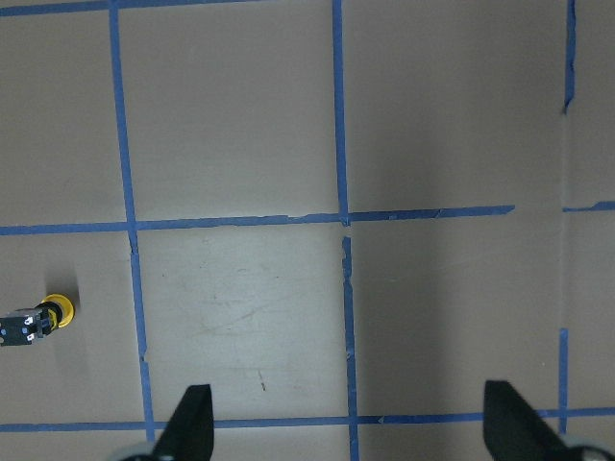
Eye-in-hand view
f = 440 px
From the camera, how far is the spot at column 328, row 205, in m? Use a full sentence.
The spot at column 328, row 205 lies at roughly 0.495 m from the camera.
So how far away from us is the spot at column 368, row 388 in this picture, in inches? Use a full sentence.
The spot at column 368, row 388 lies at roughly 20.4 in from the camera.
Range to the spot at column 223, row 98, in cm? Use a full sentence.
The distance between the lens and the spot at column 223, row 98 is 48.5 cm.
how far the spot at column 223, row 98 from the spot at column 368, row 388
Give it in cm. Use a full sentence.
A string stretched from the spot at column 223, row 98 to the spot at column 368, row 388 would measure 36.8 cm.
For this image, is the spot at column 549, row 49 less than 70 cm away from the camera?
yes
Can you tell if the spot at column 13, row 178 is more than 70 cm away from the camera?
no
